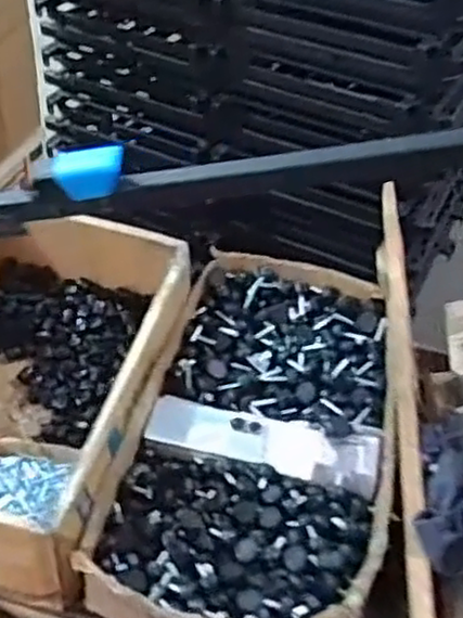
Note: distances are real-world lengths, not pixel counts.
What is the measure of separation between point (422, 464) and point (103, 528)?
1.259 feet

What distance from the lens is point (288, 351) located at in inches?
45.38

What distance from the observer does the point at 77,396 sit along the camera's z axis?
112.9 centimetres

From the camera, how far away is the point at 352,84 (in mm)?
1629

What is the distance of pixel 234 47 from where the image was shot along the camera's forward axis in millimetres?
1715

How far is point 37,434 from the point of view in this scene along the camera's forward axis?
3.643 ft

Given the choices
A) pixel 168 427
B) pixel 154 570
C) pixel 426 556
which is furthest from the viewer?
pixel 168 427

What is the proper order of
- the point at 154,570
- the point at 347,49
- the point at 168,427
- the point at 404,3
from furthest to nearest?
the point at 347,49
the point at 404,3
the point at 168,427
the point at 154,570

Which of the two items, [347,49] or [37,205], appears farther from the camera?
[347,49]

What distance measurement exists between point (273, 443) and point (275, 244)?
97.5 centimetres

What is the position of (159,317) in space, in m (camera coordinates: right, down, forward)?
(-0.100, 0.011, 1.067)

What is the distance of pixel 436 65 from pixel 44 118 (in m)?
1.049

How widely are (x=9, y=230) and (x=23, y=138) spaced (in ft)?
3.498

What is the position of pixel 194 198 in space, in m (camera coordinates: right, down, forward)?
(-0.095, -0.282, 1.941)

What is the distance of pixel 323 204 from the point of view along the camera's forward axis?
72.33 inches

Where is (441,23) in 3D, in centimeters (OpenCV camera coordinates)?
(40.4, -55.0, 145.8)

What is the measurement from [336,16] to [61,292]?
2.724ft

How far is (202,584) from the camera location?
89.1 cm

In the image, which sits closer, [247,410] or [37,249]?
[247,410]

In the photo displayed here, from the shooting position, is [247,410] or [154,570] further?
[247,410]

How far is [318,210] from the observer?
1.853 meters

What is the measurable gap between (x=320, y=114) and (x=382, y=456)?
37.20 inches

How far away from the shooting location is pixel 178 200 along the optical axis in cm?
194.9
